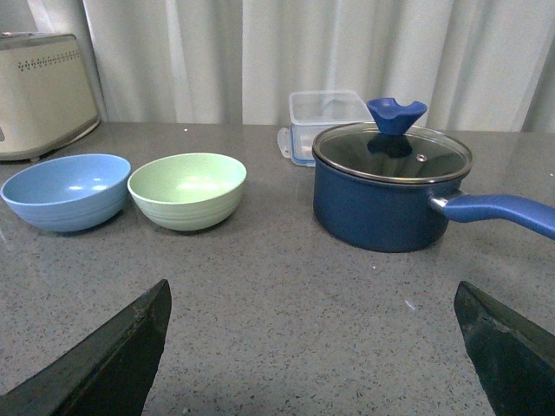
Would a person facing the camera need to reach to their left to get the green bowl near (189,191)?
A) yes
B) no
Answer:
B
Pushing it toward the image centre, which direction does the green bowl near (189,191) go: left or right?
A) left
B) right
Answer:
B
